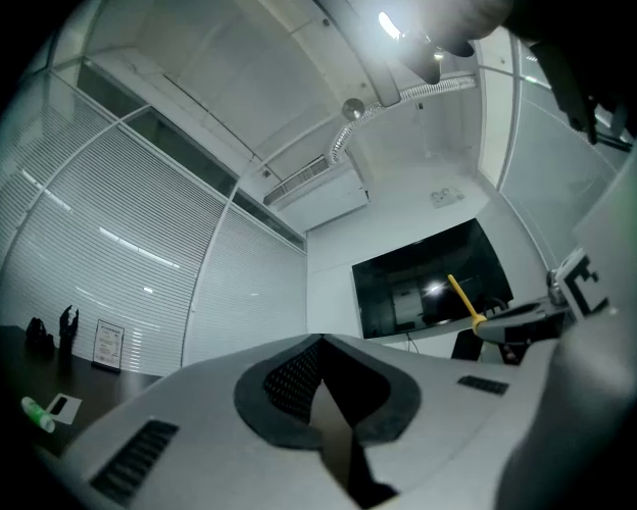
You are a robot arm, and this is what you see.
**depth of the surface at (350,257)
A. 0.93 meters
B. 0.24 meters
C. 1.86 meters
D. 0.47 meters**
C. 1.86 meters

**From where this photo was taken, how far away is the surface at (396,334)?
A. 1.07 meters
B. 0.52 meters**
A. 1.07 meters

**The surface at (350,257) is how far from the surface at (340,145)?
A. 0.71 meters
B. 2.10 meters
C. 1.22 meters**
C. 1.22 meters

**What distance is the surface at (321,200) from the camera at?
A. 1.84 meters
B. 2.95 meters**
A. 1.84 meters

